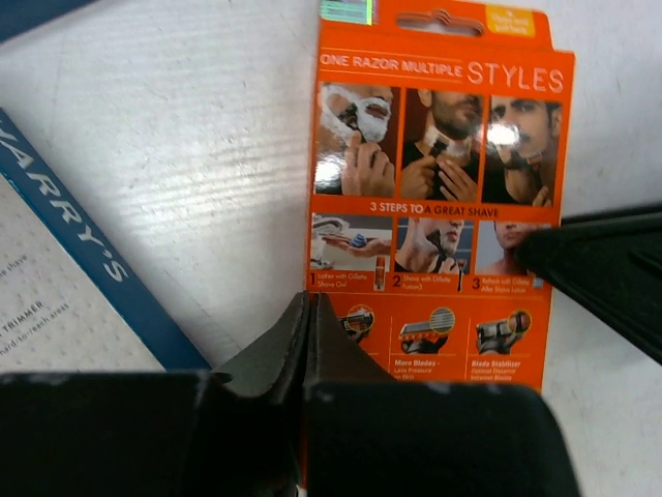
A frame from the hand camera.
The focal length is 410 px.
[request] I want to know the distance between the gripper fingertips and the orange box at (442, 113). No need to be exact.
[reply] 3 in
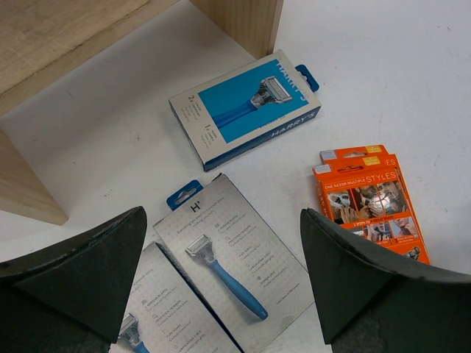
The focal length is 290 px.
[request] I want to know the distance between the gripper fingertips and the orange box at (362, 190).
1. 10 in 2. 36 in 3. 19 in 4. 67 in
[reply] 1
